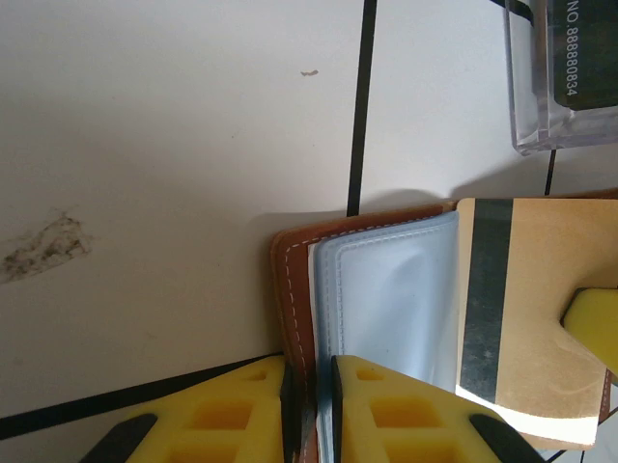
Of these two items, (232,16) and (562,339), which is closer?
(232,16)

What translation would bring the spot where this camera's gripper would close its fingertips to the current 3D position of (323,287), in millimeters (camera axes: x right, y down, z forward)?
(2, -22, -8)

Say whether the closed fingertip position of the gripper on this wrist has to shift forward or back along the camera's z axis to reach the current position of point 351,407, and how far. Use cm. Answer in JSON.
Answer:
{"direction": "back", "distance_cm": 2.8}

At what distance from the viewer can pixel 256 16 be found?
0.243ft

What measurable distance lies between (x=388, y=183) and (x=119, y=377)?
76 mm

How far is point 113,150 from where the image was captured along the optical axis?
0.065 metres

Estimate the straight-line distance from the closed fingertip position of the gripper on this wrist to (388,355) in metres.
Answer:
0.022

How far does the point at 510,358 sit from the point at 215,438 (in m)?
0.106

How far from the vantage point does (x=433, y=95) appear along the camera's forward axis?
0.105 metres

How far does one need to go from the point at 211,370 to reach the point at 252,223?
3.3 cm

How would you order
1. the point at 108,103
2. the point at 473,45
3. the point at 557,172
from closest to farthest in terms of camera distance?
1. the point at 108,103
2. the point at 473,45
3. the point at 557,172

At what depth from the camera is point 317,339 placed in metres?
0.087

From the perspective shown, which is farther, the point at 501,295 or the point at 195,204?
the point at 501,295

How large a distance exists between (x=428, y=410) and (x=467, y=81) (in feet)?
0.303

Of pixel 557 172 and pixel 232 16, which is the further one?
pixel 557 172

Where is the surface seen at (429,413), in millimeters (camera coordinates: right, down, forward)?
(22, 32, 67)

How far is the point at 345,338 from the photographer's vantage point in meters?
0.092

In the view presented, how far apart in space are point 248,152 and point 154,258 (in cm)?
2.8

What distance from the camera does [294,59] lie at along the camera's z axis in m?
0.080

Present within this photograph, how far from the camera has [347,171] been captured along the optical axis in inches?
3.67

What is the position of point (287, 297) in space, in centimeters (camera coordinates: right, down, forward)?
(-0.4, 1.4, 8.2)

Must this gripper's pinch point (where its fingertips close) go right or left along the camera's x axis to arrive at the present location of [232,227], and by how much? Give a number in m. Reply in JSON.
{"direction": "left", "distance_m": 0.017}

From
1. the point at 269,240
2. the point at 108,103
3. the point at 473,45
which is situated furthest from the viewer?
the point at 473,45

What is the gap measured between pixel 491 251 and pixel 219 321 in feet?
0.278

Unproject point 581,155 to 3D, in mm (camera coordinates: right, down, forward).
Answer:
(117, -33, 161)

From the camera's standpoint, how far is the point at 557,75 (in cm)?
12.2

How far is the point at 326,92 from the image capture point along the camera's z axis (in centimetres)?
8.6
